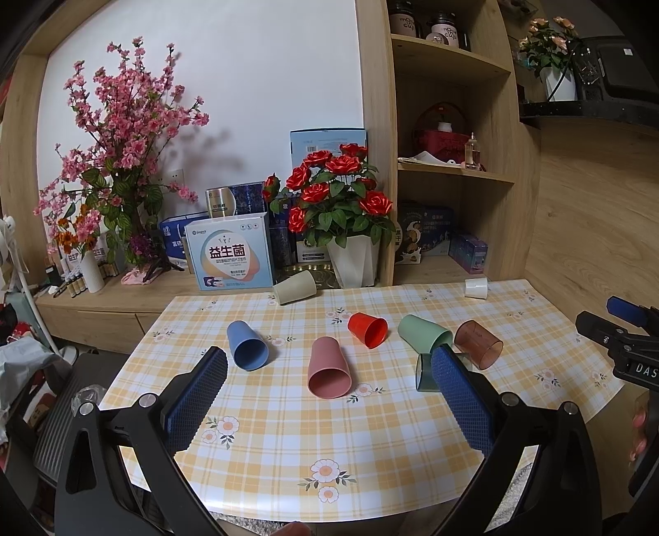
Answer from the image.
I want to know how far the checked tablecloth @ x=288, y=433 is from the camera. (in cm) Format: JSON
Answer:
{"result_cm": 32.7}
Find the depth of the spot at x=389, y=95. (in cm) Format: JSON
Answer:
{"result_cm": 49.6}
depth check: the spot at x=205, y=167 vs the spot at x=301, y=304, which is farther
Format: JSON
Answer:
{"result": "spot at x=205, y=167"}
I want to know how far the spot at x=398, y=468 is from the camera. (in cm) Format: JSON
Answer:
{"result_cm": 26.2}
